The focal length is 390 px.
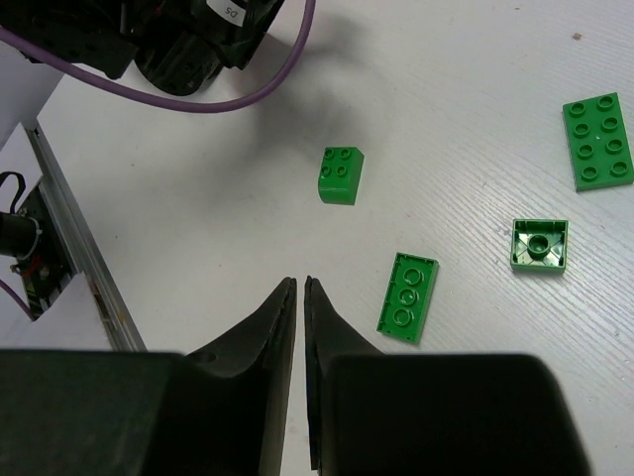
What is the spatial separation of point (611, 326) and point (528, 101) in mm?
171

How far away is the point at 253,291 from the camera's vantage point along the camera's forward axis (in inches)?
15.03

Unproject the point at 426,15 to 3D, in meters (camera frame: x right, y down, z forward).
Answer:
(0.101, -0.212, 0.357)

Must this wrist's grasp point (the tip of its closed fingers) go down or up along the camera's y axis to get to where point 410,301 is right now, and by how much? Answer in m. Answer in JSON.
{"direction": "down", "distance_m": 0.027}

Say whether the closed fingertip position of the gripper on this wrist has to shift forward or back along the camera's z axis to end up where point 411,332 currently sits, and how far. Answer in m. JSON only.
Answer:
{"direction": "forward", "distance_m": 0.141}

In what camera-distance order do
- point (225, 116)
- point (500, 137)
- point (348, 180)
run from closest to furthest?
point (500, 137) < point (348, 180) < point (225, 116)

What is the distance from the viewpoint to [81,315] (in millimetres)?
506

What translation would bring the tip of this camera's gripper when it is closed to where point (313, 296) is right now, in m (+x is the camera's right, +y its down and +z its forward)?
(0.005, 0.000, -0.028)

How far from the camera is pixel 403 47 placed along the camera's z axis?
14.23 inches

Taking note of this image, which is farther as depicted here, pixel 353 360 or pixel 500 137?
pixel 500 137

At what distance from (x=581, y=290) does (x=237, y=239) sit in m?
0.30

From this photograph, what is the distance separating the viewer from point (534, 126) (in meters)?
0.29

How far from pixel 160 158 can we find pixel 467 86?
37.9 centimetres

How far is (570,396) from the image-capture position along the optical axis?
24.1 centimetres

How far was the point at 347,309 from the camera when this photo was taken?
32.8cm

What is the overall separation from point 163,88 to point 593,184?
320 millimetres

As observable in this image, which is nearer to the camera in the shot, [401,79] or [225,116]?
[401,79]

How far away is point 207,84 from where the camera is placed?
49.3cm

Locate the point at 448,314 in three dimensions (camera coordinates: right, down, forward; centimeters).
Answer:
(9.7, 5.3, 28.8)

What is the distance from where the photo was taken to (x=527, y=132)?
11.42 inches

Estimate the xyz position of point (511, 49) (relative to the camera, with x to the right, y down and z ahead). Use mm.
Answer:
(157, -157, 310)

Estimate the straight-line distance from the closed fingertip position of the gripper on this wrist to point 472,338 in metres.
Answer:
0.18

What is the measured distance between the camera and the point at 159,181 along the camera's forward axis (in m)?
0.49

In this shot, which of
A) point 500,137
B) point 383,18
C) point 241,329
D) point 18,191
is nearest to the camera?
point 241,329

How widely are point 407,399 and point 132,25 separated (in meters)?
0.30

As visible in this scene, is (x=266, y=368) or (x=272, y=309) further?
(x=272, y=309)

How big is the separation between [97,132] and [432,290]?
1.875ft
